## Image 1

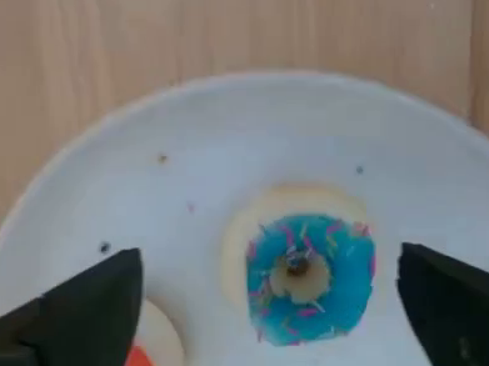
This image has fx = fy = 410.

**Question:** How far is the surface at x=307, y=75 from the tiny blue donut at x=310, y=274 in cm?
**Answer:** 5.8

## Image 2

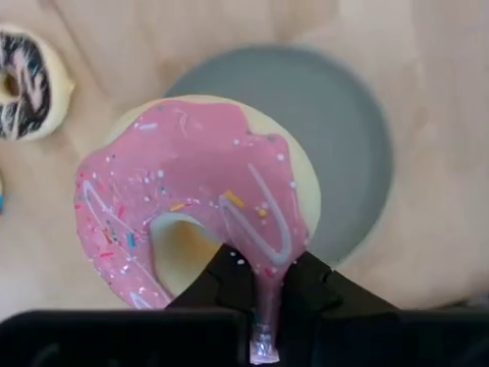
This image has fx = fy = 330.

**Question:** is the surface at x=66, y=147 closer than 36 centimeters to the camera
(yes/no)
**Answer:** yes

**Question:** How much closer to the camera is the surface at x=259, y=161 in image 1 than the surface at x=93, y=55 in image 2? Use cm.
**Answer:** 11.7

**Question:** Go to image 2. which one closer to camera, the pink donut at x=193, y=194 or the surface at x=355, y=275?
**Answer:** pink donut at x=193, y=194

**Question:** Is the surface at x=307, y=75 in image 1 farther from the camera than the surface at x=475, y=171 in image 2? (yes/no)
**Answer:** no

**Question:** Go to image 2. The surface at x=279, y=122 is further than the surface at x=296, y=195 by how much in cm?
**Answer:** 18.1

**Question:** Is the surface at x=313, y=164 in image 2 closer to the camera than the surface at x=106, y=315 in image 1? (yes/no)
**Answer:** no

